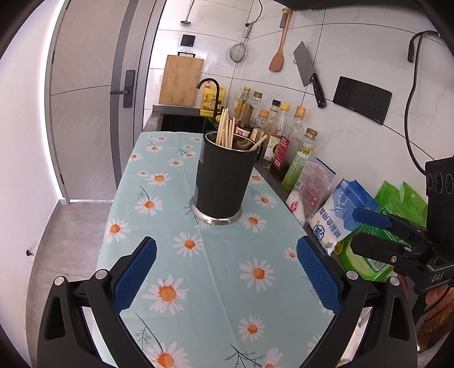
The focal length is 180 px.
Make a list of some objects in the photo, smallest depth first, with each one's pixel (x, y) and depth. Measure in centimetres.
1. black cylindrical container: [223, 173], 30.3 cm
2. blue and white bag: [334, 221], 34.2 cm
3. cleaver knife: [306, 70], 45.5 cm
4. glass bottle: [307, 145], 46.0 cm
5. glass bottle: [288, 146], 52.2 cm
6. glass bottle: [275, 132], 57.9 cm
7. glass bottle: [260, 122], 58.7 cm
8. wooden spatula: [276, 64], 60.6 cm
9. glass bottle: [251, 109], 63.9 cm
10. glass bottle: [242, 97], 69.2 cm
11. metal strainer: [237, 52], 88.3 cm
12. wooden cutting board: [181, 76], 97.7 cm
13. yellow plastic bottle: [208, 104], 111.4 cm

